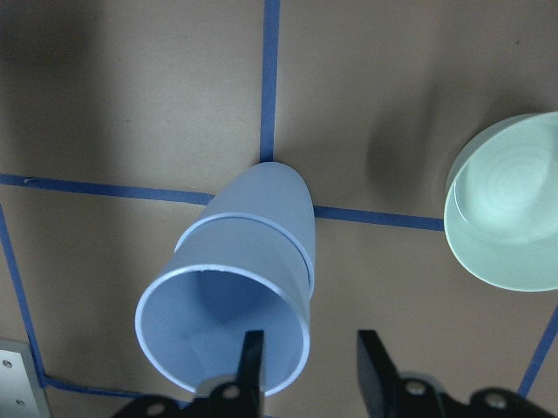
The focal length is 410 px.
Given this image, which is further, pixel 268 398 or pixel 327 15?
pixel 268 398

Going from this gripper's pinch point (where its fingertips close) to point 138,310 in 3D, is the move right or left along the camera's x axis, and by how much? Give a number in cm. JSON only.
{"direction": "left", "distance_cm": 7.3}

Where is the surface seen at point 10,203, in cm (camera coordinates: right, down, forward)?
(-23.3, -0.5, 34.8)

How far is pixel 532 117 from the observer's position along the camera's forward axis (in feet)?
0.733

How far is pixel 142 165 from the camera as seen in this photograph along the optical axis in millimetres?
316

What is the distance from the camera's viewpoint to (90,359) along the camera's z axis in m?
0.418

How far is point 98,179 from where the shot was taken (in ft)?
1.070

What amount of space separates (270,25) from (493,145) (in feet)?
0.550

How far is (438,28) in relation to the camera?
0.248 metres

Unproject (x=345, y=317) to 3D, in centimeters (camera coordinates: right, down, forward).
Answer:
(5.6, 9.4, 35.1)

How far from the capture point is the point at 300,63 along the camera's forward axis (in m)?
0.268

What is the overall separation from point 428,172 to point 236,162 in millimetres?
139

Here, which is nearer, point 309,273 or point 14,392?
point 309,273

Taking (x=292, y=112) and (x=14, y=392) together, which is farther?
(x=14, y=392)

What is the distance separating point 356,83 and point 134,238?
21.9 centimetres

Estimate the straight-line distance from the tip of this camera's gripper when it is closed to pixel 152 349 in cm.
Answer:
7.6

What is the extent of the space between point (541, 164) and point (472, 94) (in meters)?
0.069

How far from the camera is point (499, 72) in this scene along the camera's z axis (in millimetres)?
254

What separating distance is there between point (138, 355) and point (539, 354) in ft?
1.208

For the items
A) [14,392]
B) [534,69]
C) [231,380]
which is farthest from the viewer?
[14,392]

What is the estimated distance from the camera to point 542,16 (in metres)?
0.238

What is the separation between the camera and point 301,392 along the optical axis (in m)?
0.397

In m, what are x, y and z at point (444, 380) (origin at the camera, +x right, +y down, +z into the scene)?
(0.148, 0.155, 0.366)

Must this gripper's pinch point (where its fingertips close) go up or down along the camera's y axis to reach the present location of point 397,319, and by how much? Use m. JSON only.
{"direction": "down", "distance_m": 0.036}

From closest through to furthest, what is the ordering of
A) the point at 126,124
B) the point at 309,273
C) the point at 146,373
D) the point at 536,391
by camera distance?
1. the point at 309,273
2. the point at 126,124
3. the point at 536,391
4. the point at 146,373

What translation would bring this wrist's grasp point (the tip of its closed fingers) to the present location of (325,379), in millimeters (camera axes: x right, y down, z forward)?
(31, 104, 225)

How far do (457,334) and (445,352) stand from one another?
0.021 metres
